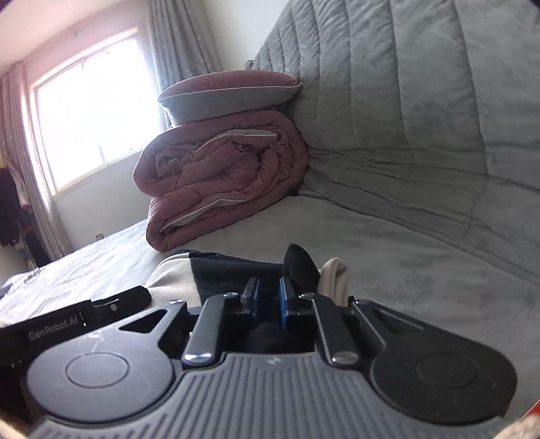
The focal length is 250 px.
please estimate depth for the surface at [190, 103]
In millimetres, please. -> 579 millimetres
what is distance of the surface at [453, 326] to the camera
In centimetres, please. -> 16.1 centimetres
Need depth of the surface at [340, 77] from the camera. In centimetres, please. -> 47.1 centimetres
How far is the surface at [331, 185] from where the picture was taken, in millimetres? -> 577 millimetres
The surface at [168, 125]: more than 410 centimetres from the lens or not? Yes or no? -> No
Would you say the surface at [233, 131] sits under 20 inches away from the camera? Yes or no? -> No
